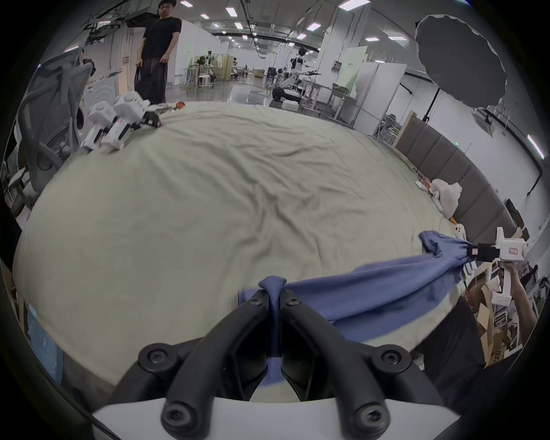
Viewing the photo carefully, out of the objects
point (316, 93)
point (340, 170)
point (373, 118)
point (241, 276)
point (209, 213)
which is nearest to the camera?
point (241, 276)

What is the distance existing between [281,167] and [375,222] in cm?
26.1

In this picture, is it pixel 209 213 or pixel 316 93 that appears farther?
pixel 316 93

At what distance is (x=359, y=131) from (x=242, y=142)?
334.7cm

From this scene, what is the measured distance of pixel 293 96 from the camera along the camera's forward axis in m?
3.010

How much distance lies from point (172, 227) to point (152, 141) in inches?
14.29

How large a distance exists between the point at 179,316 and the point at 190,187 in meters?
0.225

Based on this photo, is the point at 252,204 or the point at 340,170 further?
the point at 340,170

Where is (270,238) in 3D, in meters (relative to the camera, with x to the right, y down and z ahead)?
(-0.007, 0.028, 0.247)

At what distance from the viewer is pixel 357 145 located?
2.272ft

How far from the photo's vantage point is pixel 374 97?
2110 millimetres

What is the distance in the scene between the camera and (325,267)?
0.235m

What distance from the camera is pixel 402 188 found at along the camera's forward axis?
52.9cm

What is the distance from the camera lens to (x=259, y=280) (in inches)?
7.95

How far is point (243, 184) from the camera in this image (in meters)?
0.312

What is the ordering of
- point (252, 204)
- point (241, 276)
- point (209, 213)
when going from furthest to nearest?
point (252, 204) > point (209, 213) > point (241, 276)

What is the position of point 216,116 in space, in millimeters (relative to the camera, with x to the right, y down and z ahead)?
(-244, -429, 553)

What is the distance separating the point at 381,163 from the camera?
2.057 feet

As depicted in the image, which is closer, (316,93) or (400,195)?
(400,195)

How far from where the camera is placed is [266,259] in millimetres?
224

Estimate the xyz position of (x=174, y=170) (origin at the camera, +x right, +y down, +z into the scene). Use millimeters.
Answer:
(-219, -108, 300)

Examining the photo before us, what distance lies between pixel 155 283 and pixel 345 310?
23.3 centimetres

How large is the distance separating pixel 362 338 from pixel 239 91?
5268 millimetres
